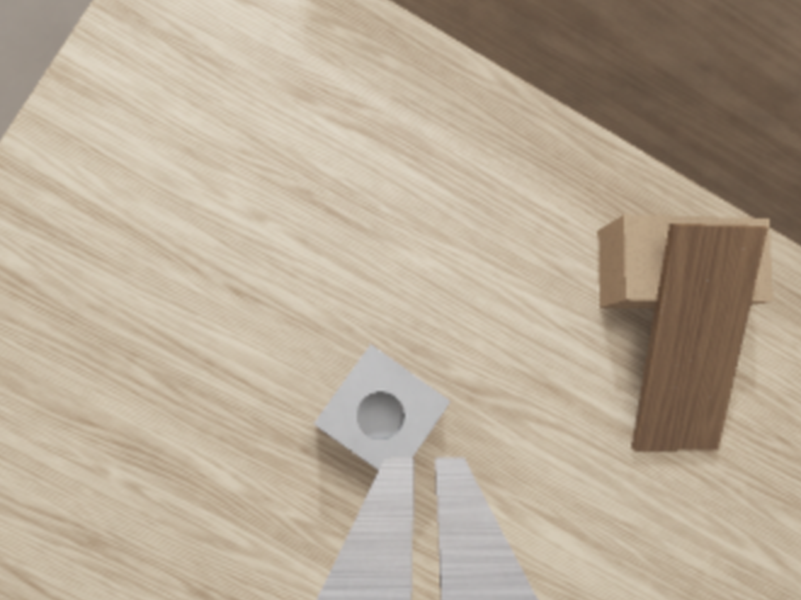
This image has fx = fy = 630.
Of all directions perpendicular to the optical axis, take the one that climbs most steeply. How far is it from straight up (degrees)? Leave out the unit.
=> 80
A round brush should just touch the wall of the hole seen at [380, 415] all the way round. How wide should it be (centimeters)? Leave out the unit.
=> 3.5
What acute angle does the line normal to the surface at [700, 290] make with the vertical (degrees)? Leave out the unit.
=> 23
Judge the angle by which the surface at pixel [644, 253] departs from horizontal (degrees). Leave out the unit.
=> 0
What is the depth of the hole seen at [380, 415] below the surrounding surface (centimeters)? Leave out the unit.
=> 2.0
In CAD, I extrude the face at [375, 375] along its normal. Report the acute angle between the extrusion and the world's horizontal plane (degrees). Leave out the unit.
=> 90
